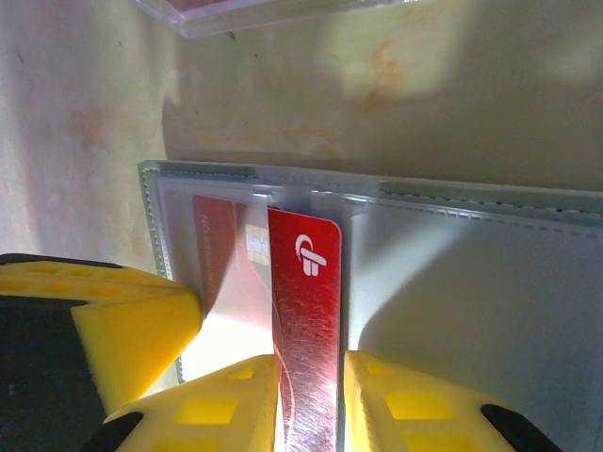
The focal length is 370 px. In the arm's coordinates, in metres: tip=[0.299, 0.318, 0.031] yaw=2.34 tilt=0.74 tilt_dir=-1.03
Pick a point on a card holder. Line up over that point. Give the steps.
Card holder: pixel (490, 282)
Where the gripper would land: (331, 354)
Offset right in the image ≈ 0.035 m
Offset up in the image ≈ 0.029 m
Image right, in the arm's axes = (cos(yaw), sin(yaw)) = (cos(2.34), sin(2.34)) = (-0.696, 0.718)
Image up, in the arm's axes = (-sin(yaw), cos(yaw)) = (-0.718, -0.696)
Move = offset right * image right + offset up * image up = 0.035 * (-0.696, 0.718) + 0.029 * (-0.718, -0.696) = (-0.045, 0.005) m
Target = tip + move = (0.299, 0.318) + (-0.045, 0.005) = (0.254, 0.323) m
Distance to move = sqrt((-0.045)^2 + 0.005^2) = 0.045 m
Lined up before moving (within 0.02 m)? 0.045 >= 0.02, so no
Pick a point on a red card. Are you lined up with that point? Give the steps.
Red card: pixel (305, 302)
Where the gripper would land: (331, 354)
Offset right in the image ≈ -0.008 m
Offset up in the image ≈ 0.013 m
Image right, in the arm's axes = (cos(yaw), sin(yaw)) = (cos(2.34), sin(2.34)) = (-0.696, 0.718)
Image up, in the arm's axes = (-sin(yaw), cos(yaw)) = (-0.718, -0.696)
Move = offset right * image right + offset up * image up = -0.008 * (-0.696, 0.718) + 0.013 * (-0.718, -0.696) = (-0.004, -0.015) m
Target = tip + move = (0.299, 0.318) + (-0.004, -0.015) = (0.295, 0.303) m
Distance to move = sqrt((-0.004)^2 + (-0.015)^2) = 0.016 m
Lined up (within 0.02 m)? 0.016 < 0.02, so yes
